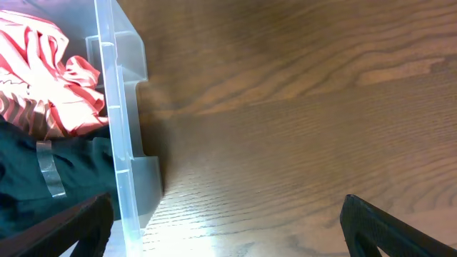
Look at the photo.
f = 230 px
Question: What 3D move, in the hand's own frame, puts the fingertips on the container @ <119, 61>?
(A) 0.090 m right / 0.042 m up / 0.126 m forward
(B) 0.090 m left / 0.042 m up / 0.126 m forward
(C) 0.090 m right / 0.042 m down / 0.126 m forward
(D) 0.090 m left / 0.042 m down / 0.126 m forward
Answer: B

Question: How much approach distance remains between the fingertips and the black garment @ <83, 153>?
(A) 0.129 m
(B) 0.192 m
Answer: A

Question: How far forward until the jaws are level with the pink garment @ <51, 101>?
(A) 0.171 m
(B) 0.318 m
(C) 0.590 m
(D) 1.097 m
Answer: A

